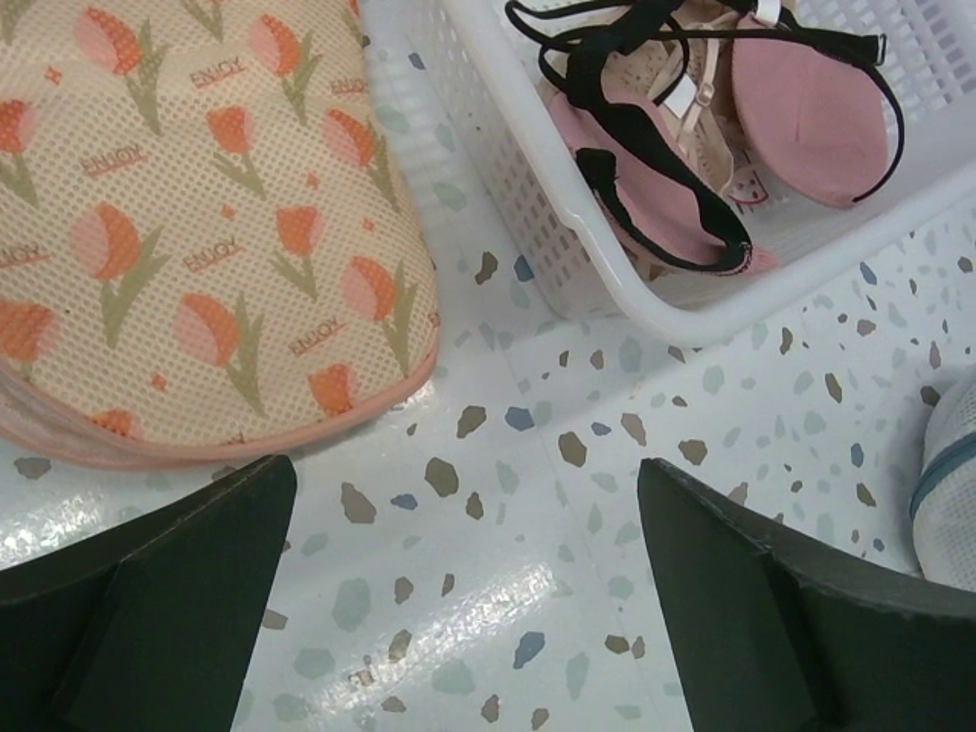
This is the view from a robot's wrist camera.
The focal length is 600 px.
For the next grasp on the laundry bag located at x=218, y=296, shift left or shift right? left
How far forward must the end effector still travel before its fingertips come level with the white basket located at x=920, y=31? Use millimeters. 328 mm
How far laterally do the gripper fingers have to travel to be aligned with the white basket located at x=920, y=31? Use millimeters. right by 279 mm
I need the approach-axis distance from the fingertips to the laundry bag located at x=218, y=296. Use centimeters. 9.4 cm
